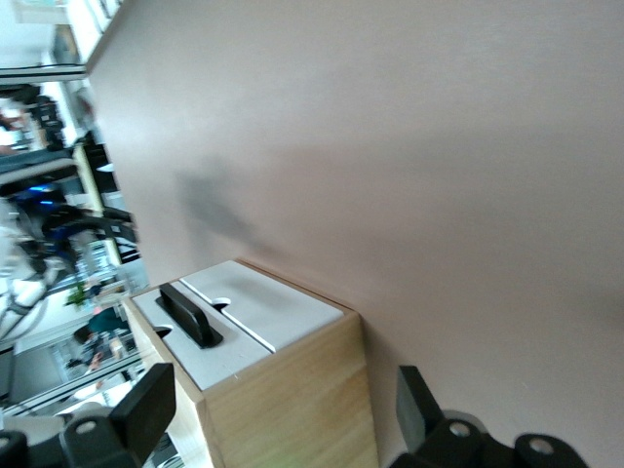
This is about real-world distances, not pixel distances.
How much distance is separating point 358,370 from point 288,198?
0.237 meters

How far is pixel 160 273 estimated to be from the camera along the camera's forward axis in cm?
137.3

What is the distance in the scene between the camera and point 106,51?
1.040 meters

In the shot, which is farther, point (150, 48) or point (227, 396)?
point (150, 48)

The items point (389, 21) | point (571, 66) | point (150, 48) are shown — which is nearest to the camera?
point (571, 66)

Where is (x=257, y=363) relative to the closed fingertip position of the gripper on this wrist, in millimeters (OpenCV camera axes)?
(-46, 69, 215)

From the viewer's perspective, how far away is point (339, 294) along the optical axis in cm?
47.0

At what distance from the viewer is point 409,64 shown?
0.292 meters

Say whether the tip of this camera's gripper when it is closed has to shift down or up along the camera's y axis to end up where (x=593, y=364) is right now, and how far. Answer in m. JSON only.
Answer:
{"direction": "down", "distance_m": 0.026}

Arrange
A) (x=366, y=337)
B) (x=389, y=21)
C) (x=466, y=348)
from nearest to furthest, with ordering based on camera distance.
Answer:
(x=389, y=21) < (x=466, y=348) < (x=366, y=337)

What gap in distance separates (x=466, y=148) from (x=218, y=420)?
32.0 centimetres

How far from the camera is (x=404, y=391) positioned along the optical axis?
0.448 feet

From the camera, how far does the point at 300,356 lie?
0.406 m

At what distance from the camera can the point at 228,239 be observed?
2.356 feet

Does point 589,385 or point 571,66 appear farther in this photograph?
point 589,385

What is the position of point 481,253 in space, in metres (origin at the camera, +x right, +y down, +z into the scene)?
(0.130, 0.014, 0.292)

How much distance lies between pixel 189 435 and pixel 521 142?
41.6cm

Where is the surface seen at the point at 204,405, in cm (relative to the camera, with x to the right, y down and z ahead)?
(-10.0, 15.3, 33.9)

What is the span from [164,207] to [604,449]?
3.321ft

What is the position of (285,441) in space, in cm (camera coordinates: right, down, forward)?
(-3.2, 22.5, 41.0)

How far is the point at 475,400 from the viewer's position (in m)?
0.344

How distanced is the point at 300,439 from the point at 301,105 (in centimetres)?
37.4

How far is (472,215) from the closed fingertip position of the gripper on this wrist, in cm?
19.6

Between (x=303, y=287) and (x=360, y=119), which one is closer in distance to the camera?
(x=360, y=119)

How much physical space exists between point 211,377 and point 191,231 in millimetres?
585

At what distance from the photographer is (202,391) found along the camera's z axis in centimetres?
34.7

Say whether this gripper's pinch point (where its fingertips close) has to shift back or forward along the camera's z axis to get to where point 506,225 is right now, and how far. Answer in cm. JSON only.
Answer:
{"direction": "forward", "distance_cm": 10.5}
